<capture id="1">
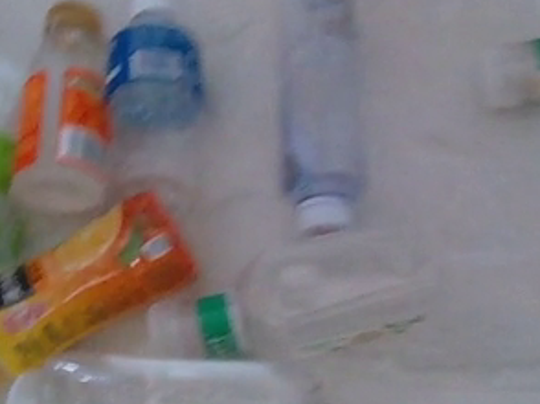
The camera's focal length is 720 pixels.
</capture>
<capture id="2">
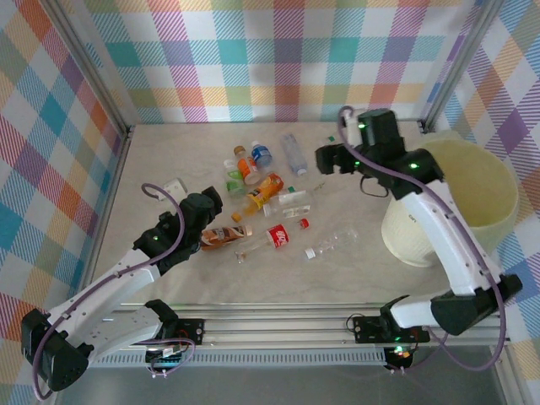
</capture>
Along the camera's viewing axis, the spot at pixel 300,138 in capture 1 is 0.449 m out.
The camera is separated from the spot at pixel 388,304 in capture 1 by 0.393 m.
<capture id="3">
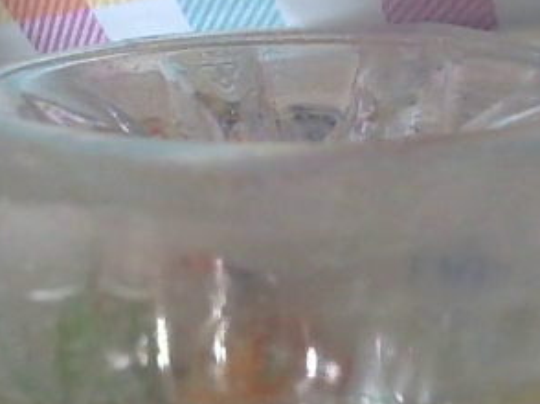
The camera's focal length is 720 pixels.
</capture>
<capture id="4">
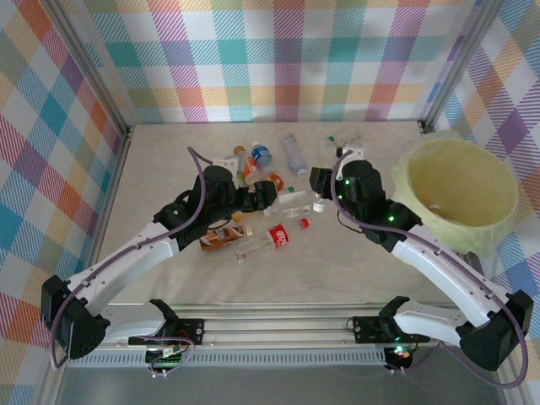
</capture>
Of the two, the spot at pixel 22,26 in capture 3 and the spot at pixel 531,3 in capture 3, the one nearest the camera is the spot at pixel 531,3 in capture 3.
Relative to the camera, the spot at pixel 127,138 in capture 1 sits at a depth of 0.478 m.
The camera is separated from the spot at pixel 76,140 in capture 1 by 0.451 m.
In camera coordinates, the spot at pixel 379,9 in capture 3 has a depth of 0.590 m.
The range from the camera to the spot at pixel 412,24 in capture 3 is 0.587 m.
